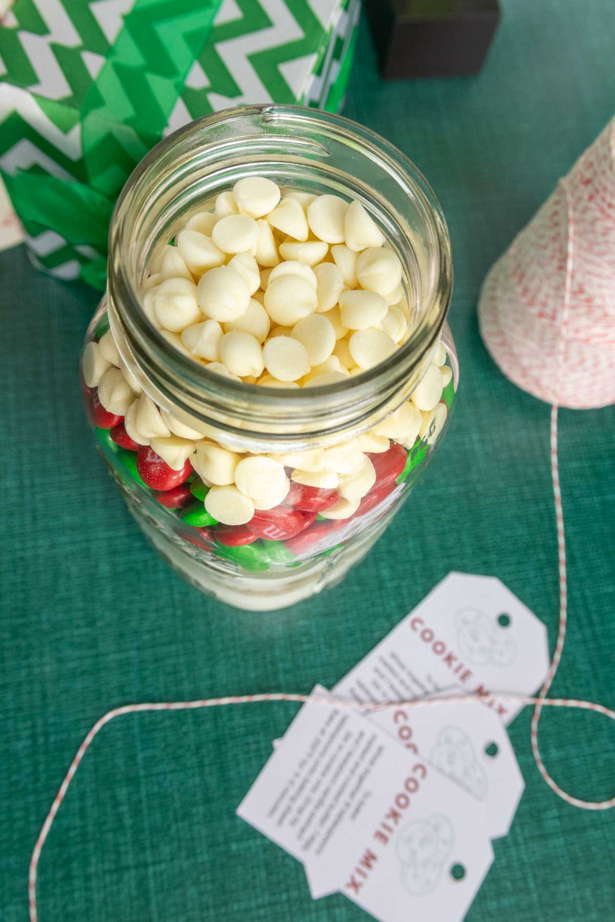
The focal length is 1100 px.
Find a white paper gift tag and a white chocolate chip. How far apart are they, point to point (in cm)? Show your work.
White paper gift tag: pixel (458, 648), depth ≈ 34.6 cm
White chocolate chip: pixel (176, 304), depth ≈ 24.4 cm
Difference in the image plane ≈ 12.1 cm
Depth difference = 34.6 - 24.4 = 10.2 cm
Distance = √(difference in the image plane² + depth difference²) = √(12.1² + 10.2²) = 15.8 cm
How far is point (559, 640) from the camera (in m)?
0.35
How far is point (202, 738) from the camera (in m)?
0.33
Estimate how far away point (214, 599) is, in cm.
34.2
